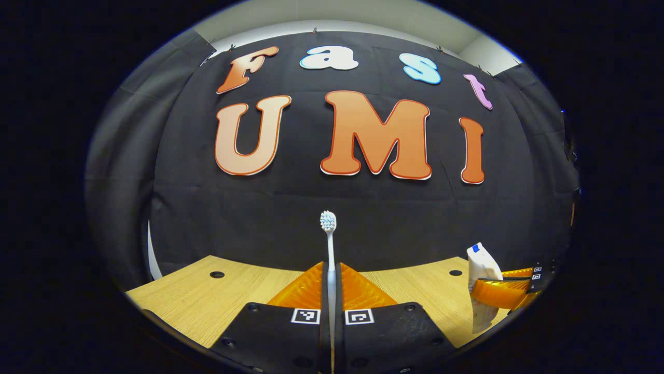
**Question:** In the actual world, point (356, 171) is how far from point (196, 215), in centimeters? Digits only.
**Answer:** 66

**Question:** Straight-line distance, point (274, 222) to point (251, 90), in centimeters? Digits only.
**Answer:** 58

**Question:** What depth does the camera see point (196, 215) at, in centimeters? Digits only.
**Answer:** 50

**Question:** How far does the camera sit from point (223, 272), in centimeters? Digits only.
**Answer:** 45

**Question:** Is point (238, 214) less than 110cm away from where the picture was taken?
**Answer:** yes

